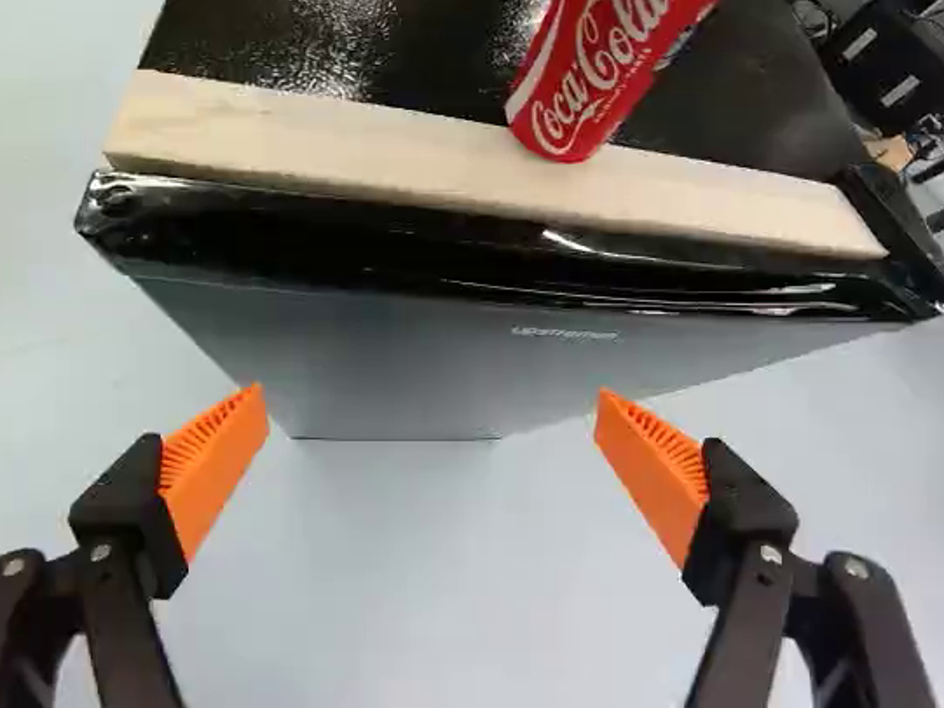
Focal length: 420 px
The length of the pale wooden strip is about 43.3cm.
Of the red drink can and the pale wooden strip, nearest the camera position is the red drink can.
